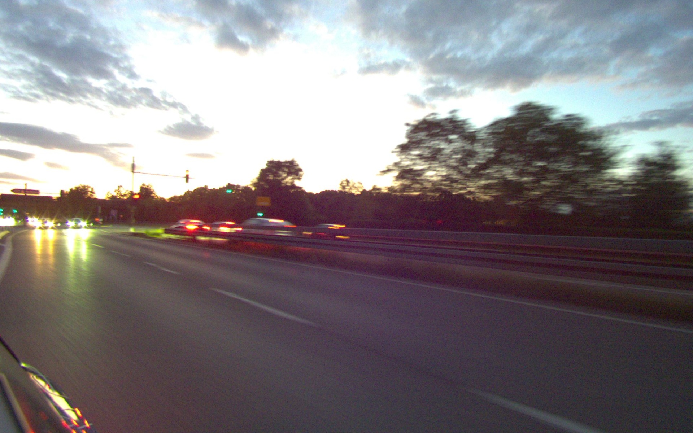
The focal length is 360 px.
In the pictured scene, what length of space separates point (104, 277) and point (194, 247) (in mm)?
9927

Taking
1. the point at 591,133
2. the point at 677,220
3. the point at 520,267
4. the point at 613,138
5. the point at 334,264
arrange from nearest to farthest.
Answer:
1. the point at 520,267
2. the point at 334,264
3. the point at 677,220
4. the point at 591,133
5. the point at 613,138

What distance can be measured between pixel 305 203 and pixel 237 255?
43375 mm

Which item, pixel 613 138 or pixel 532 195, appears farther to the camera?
pixel 613 138

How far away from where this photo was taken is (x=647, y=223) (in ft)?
82.0

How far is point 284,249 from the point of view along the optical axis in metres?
15.2

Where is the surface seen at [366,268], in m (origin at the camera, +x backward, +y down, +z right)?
(-10.57, 1.52, 0.75)

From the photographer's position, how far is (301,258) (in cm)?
1250

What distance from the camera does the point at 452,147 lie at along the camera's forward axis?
109 feet

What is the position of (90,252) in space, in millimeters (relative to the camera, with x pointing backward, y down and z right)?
(-15806, 1595, -11025)

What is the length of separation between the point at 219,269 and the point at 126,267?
2960 mm

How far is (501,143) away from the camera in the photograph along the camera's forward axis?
3012 centimetres

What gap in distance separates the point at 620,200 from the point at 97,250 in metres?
34.7

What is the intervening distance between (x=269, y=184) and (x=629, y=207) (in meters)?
40.3

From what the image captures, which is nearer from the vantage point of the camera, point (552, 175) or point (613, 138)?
point (552, 175)

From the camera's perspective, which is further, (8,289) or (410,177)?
(410,177)

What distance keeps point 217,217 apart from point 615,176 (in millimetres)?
62490

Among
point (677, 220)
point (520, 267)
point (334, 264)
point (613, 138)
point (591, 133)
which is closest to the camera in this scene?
point (520, 267)

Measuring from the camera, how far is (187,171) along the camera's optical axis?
37626 mm

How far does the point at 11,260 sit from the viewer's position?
42.4 feet

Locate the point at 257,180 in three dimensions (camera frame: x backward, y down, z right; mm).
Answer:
(-56158, -5190, -13111)

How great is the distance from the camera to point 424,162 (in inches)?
1307

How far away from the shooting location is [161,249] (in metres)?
17.3
